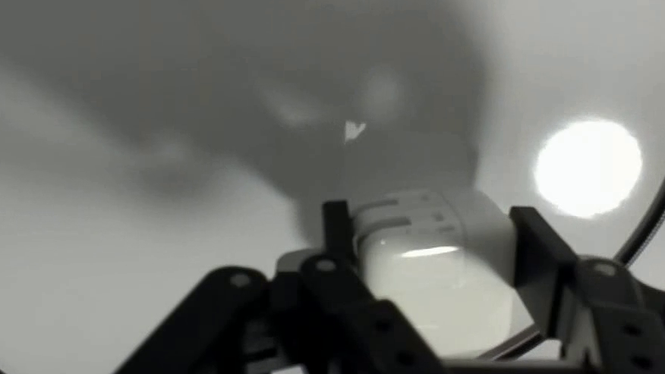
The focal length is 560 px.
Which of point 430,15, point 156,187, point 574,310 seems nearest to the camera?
point 574,310

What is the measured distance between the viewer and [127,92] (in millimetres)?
176

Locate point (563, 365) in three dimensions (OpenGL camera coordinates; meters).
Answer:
(0.040, -0.031, -0.098)

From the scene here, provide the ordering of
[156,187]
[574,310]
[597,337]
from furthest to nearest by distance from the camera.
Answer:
1. [156,187]
2. [574,310]
3. [597,337]

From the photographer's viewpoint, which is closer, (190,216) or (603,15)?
(603,15)

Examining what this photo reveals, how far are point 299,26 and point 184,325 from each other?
10.2cm

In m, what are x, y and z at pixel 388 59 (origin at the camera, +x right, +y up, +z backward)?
(0.018, 0.040, -0.175)

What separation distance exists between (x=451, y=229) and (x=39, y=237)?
144 millimetres

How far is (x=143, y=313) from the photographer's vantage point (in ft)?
0.70

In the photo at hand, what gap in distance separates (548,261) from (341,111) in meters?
0.08

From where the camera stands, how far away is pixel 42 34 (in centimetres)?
16.8

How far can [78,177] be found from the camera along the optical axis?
0.619 feet

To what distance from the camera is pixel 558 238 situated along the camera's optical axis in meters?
0.14

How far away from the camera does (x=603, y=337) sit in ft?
0.31

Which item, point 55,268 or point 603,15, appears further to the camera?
point 55,268

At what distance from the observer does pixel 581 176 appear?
7.50 inches

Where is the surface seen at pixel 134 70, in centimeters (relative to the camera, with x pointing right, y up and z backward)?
(-6.2, 3.6, -17.4)

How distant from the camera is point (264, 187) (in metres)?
0.19

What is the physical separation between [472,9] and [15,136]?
0.15 m

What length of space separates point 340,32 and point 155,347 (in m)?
0.11

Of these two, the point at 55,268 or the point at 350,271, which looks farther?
the point at 55,268

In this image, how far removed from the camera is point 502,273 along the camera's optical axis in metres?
0.16

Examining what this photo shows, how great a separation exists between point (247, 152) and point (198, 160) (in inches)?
0.65
